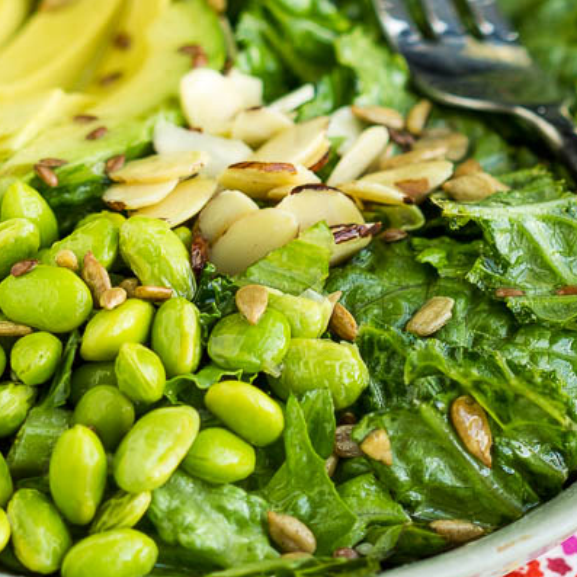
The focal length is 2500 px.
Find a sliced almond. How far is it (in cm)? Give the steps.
Position in the image: (202, 144)
Endpoints: (154, 132), (249, 157)
Size in the image = √((249 - 154)² + (157 - 132)²) = 98 px
True size ≈ 1.5 cm
Distance = focal length × true size / size in the image = 2500 × 1.5 / 98 = 38.3 cm
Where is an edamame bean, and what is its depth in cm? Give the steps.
Position in the image: (77, 474)
Endpoints: (77, 525), (79, 425)
Size in the image = √((79 - 77)² + (525 - 425)²) = 100 px
True size ≈ 1.4 cm
Distance = focal length × true size / size in the image = 2500 × 1.4 / 100 = 35.0 cm
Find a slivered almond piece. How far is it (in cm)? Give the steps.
Position in the image: (162, 167)
Endpoints: (116, 176), (207, 159)
Size in the image = √((207 - 116)² + (176 - 159)²) = 93 px
True size ≈ 1.4 cm
Distance = focal length × true size / size in the image = 2500 × 1.4 / 93 = 37.6 cm
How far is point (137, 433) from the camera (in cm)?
34.4
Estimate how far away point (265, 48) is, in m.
0.421
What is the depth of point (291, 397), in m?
0.353
